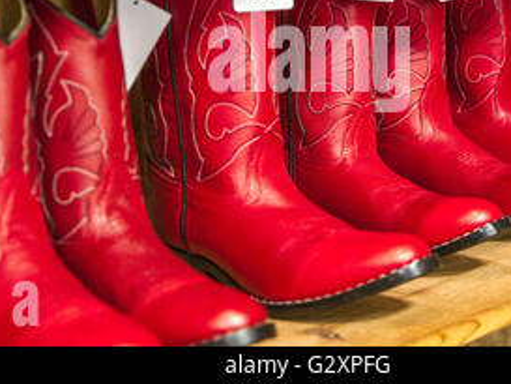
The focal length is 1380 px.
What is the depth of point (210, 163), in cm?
90.0
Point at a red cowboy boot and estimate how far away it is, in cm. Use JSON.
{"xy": [236, 128], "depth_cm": 89.9}
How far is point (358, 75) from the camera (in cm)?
96.4
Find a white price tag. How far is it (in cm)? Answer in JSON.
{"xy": [137, 30], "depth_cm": 87.4}
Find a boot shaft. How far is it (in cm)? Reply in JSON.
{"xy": [204, 45], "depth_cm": 89.2}
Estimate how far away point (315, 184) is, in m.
0.97
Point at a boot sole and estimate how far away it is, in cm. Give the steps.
Pixel: (326, 298)
Opposite edges: (180, 255), (437, 265)
Span in the image = sqrt((437 - 180)^2 + (265 - 255)^2) = 257 px
Real span: about 15.5 cm
Distance from the camera = focal length * real span / span in the image = 1380 * 15.5 / 257 = 83.2 cm
